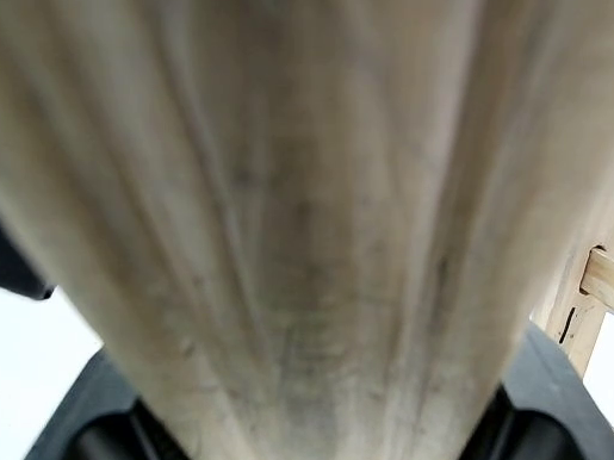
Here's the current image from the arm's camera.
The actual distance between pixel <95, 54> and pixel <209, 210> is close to 2 cm.
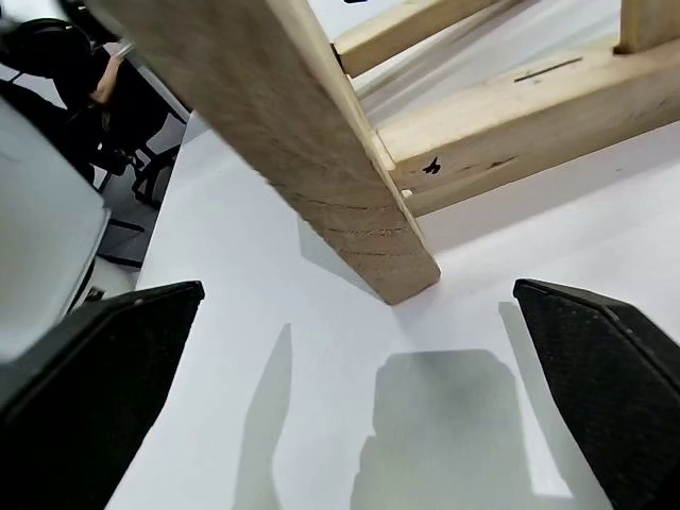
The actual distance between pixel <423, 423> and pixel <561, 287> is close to 6 cm.
